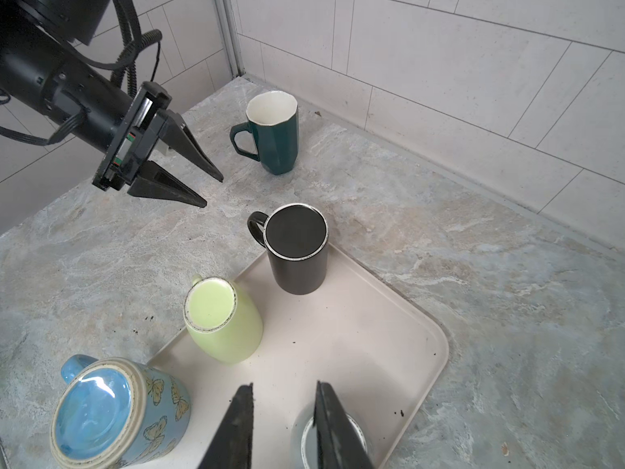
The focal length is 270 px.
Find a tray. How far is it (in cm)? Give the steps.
Location: (347, 334)
Opposite edges: (154, 356), (447, 356)
Span in the image = 447 − 154 = 293 px
Physical span ≈ 37.1 cm
Distance = focal length × physical span / span in the image = 270 × 37.1 / 293 = 34.2 cm
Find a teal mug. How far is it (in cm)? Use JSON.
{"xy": [271, 110], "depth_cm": 47.8}
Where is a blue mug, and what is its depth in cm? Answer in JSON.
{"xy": [120, 421], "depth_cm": 23.1}
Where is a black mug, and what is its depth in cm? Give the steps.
Location: (293, 233)
Opposite edges: (269, 259), (327, 228)
Span in the image = √((327 − 269)² + (259 − 228)²) = 66 px
Physical span ≈ 7.8 cm
Distance = focal length × physical span / span in the image = 270 × 7.8 / 66 = 31.9 cm
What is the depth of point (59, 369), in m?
0.375
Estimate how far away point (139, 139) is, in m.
0.246
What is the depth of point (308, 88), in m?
0.627
